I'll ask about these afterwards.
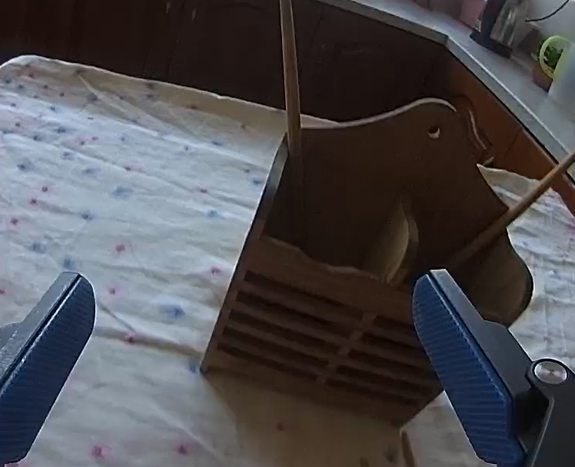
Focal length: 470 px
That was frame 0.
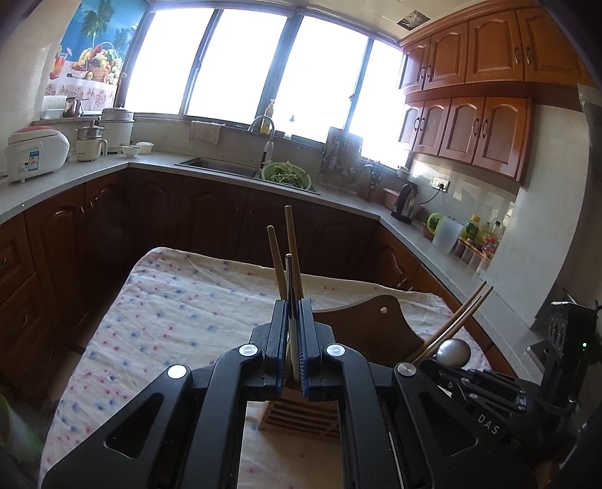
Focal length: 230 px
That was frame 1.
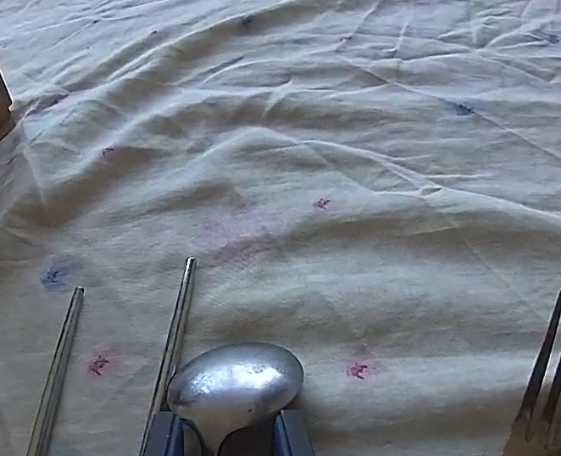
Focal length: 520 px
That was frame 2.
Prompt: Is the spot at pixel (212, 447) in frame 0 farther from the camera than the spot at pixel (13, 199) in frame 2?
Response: yes

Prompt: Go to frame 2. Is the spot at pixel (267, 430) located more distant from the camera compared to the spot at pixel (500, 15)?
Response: no

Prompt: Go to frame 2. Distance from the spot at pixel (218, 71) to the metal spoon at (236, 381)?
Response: ~0.170 m

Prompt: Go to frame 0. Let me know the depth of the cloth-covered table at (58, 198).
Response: ~0.343 m

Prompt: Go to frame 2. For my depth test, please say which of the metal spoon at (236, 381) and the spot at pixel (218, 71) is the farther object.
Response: the spot at pixel (218, 71)

